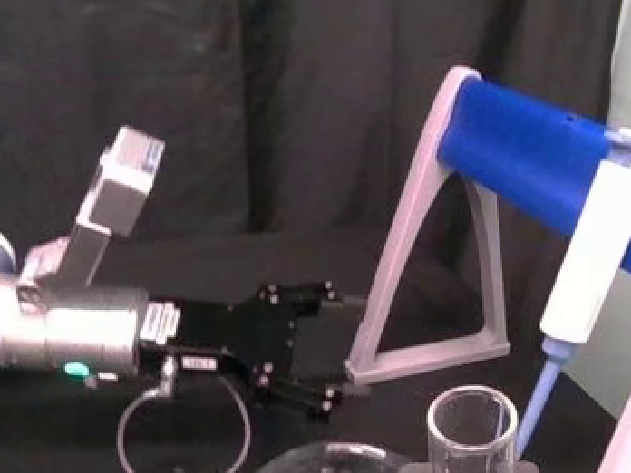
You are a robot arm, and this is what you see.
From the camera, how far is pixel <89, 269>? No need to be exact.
Approx. 42cm
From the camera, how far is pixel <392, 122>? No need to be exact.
Approx. 93cm
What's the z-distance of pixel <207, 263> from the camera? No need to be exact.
Approx. 86cm
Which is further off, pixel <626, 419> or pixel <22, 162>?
Pixel <22, 162>
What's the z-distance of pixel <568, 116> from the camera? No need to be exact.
Approx. 44cm
